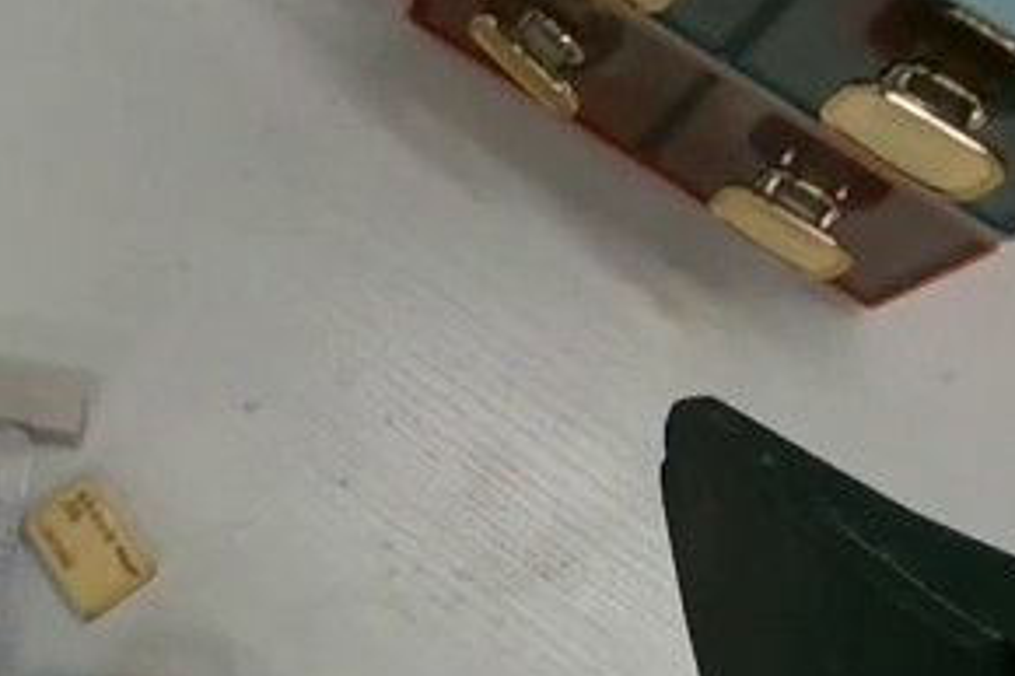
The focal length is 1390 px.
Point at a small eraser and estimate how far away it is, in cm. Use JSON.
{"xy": [82, 541], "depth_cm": 36.3}
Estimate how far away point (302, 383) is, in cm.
39.0
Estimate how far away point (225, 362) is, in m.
0.39
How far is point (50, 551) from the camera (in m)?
0.36
